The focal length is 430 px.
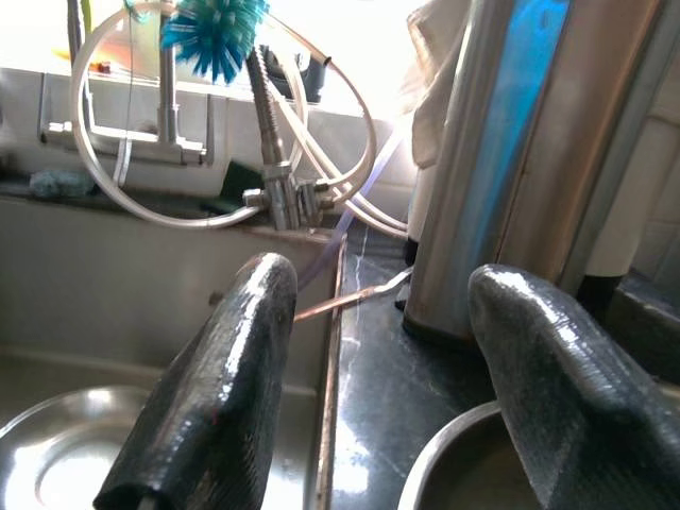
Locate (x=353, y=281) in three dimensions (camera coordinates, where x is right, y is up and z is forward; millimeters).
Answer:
(12, -29, 381)

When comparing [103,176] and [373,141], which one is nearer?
[373,141]

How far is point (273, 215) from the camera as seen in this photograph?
340mm

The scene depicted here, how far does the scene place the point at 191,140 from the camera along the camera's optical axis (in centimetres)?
47.4

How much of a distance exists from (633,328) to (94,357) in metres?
0.62

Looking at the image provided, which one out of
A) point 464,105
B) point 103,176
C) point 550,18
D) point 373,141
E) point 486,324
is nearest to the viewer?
point 486,324

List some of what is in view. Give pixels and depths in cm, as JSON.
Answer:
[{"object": "tall steel canister", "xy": [510, 160], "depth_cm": 25.3}]

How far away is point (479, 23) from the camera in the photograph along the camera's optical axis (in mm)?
250

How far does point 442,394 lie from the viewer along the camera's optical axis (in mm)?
254

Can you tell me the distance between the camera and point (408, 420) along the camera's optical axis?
0.765 ft

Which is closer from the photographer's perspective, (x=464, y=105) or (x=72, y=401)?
(x=464, y=105)

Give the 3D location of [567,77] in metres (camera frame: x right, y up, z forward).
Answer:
(0.125, 0.094, 0.231)

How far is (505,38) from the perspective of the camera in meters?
0.24

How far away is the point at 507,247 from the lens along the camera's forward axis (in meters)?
0.27

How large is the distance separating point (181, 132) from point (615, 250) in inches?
17.96

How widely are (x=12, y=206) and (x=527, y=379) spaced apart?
1.911 ft

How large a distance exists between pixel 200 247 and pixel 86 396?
0.705 feet

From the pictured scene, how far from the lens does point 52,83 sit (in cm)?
47.1
